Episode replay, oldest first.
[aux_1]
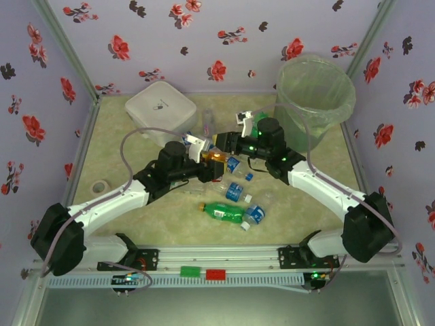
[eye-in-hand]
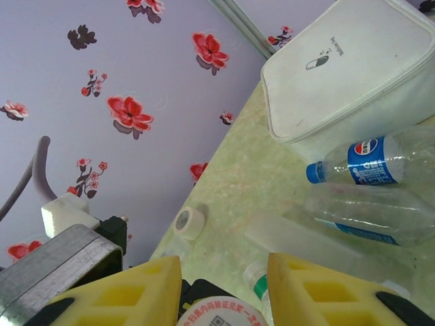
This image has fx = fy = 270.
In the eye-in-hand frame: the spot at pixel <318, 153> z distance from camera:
38 cm
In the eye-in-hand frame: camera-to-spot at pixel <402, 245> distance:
26 cm
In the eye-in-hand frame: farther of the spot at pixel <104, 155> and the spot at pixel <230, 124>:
the spot at pixel <230, 124>
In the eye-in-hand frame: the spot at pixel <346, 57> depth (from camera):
36 cm
